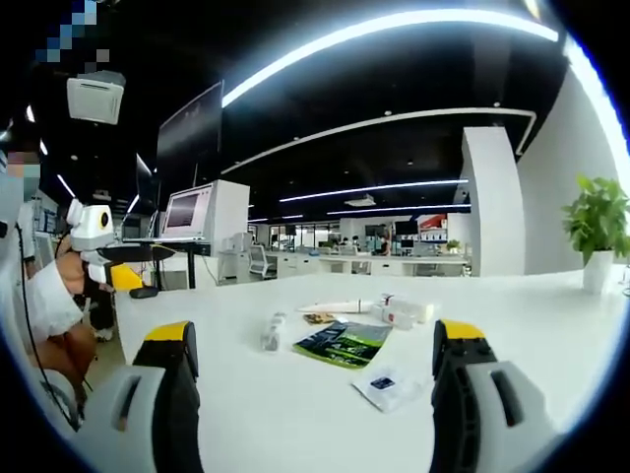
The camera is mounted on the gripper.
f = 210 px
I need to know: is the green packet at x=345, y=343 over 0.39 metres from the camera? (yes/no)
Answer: no
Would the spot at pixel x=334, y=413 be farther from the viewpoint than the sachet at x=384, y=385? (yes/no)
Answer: no
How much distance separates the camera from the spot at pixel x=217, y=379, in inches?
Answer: 7.4 inches
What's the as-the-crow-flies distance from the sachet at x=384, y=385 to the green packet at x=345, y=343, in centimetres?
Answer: 11.9 centimetres
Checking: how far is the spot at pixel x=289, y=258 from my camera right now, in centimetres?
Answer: 322.8 centimetres
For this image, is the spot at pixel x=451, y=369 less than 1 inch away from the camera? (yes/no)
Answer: no
